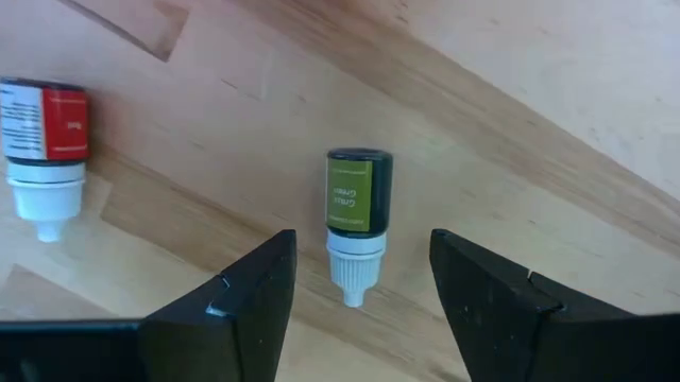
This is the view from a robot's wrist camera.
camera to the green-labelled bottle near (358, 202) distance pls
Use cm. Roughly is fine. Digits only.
9
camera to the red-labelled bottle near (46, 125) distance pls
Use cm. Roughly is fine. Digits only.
9
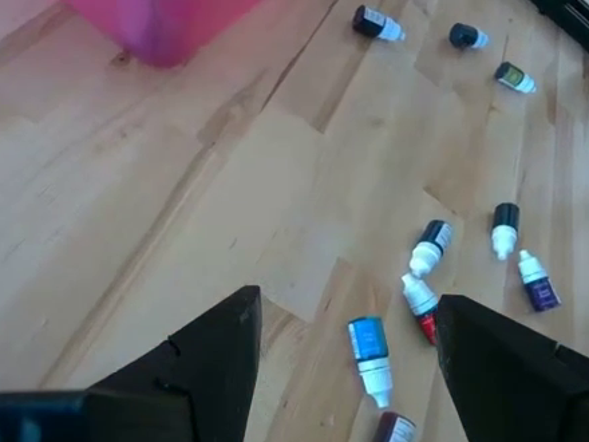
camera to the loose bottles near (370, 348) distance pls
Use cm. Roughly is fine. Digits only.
23
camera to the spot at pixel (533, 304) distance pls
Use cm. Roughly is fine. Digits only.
33
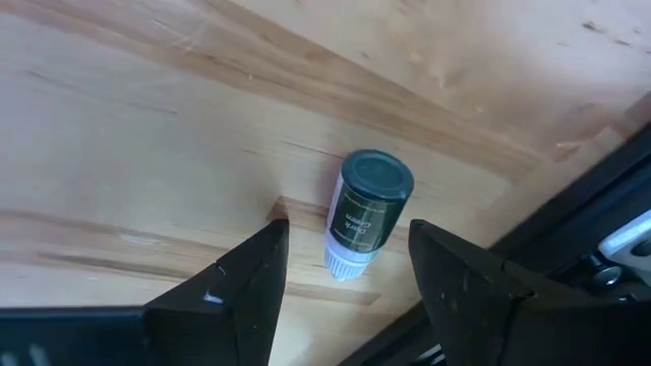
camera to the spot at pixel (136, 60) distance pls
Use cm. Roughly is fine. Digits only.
6
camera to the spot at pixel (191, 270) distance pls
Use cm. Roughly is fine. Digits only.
11
